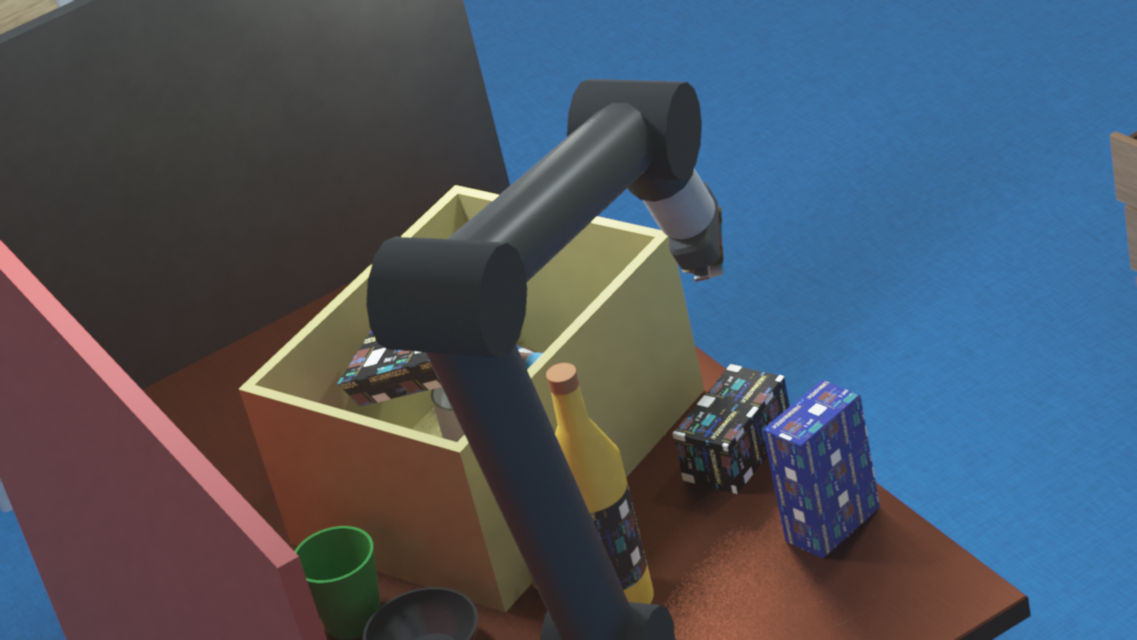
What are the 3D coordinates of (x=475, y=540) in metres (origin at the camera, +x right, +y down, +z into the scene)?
(-0.096, 0.229, 2.926)

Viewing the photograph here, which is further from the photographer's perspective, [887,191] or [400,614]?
[887,191]

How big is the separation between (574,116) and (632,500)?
0.587 metres

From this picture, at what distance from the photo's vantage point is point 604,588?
254.1cm

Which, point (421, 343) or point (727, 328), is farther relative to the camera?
point (727, 328)

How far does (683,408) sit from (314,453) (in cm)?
44.2

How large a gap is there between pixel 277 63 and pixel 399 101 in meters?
0.183

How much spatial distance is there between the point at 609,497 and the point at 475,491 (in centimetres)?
14.4

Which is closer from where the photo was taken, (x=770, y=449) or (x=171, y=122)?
(x=770, y=449)

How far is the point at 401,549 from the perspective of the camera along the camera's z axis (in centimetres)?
301.7

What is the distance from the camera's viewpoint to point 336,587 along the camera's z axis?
2.932m

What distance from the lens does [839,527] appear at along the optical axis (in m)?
2.947

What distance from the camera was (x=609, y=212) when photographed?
4946 millimetres

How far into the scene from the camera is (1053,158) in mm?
4806

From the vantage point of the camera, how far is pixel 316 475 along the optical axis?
3.026m

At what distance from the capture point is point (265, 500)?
3212mm

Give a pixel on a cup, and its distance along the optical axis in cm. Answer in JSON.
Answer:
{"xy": [341, 579], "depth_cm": 292.6}

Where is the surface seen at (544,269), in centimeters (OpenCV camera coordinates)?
(-2.7, -5.8, 323.3)
